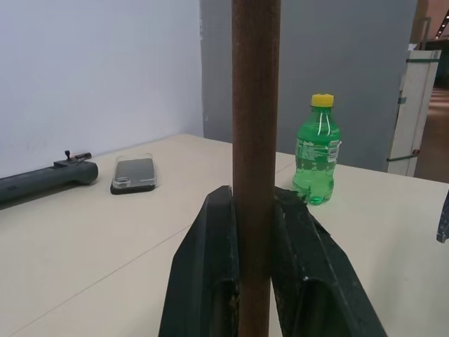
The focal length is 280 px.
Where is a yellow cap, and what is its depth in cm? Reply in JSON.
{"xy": [320, 100], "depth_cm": 37.9}
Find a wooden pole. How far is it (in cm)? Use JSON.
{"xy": [256, 17], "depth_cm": 6.7}
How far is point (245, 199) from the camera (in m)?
0.08
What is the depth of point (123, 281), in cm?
27.3
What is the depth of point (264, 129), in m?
0.07
